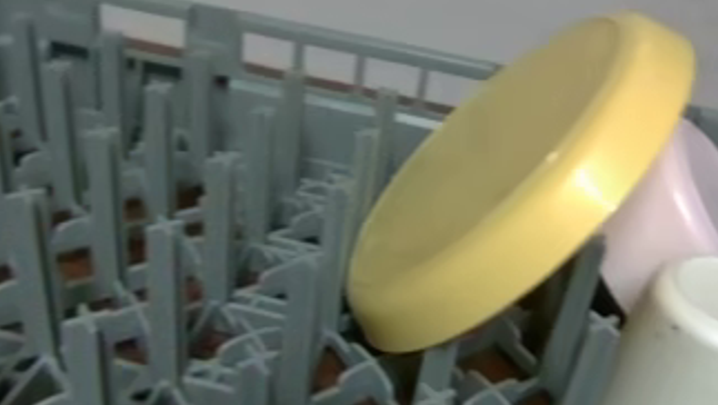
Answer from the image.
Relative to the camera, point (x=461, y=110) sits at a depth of 37.5 cm.
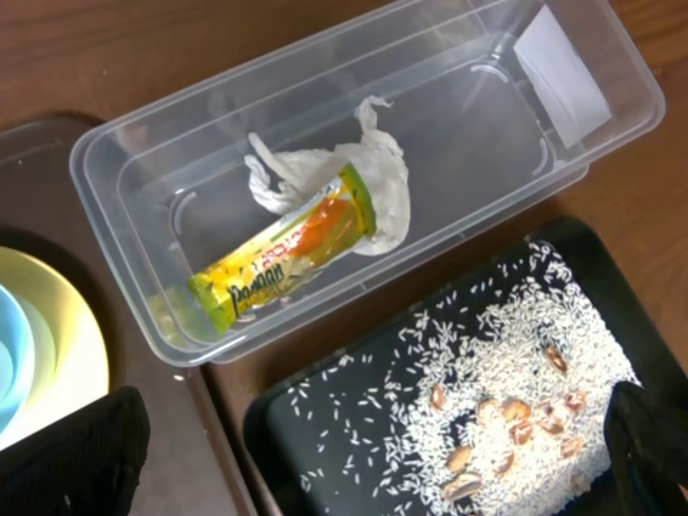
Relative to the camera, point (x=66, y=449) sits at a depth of 7.4 cm.
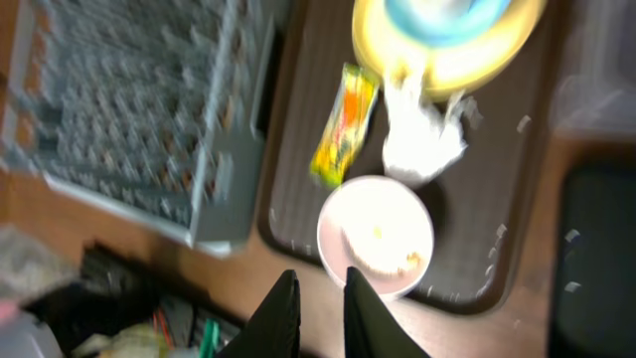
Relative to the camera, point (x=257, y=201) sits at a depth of 42.7 cm.
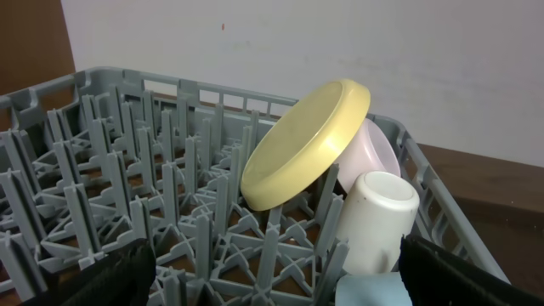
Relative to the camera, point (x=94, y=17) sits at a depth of 58.4 cm.
